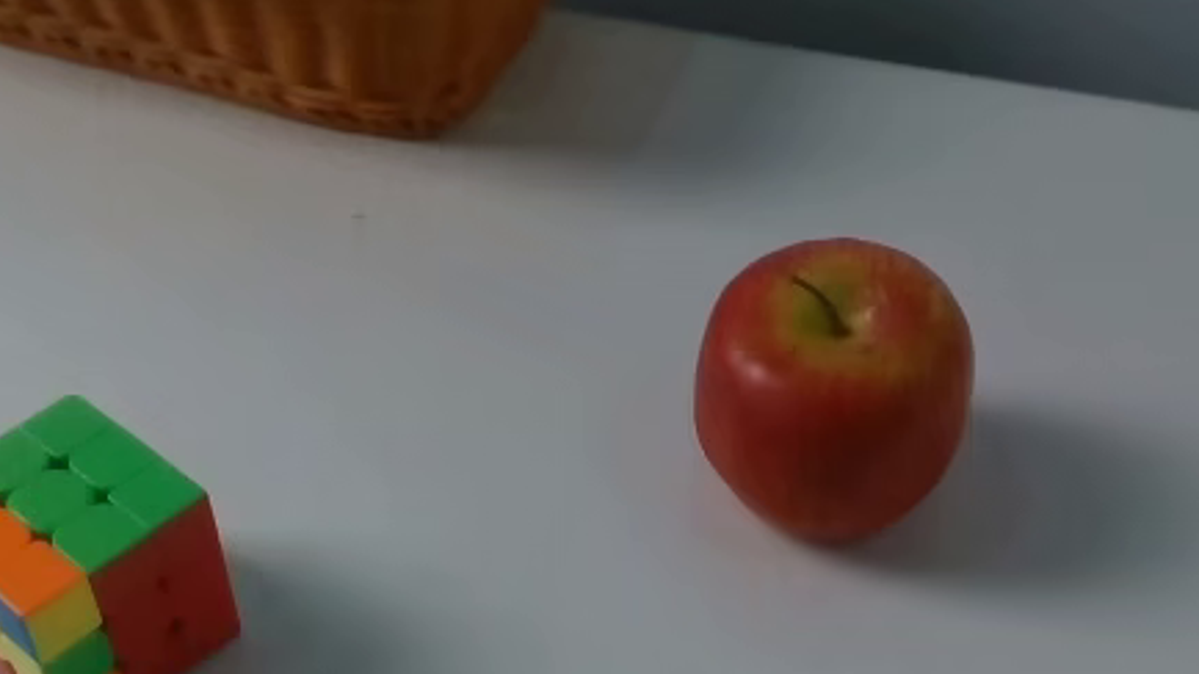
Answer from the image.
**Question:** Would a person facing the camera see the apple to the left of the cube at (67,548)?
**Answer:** Yes

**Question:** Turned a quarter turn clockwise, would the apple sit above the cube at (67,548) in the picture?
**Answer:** No

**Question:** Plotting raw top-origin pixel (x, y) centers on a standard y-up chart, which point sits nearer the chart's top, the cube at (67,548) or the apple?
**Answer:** The cube

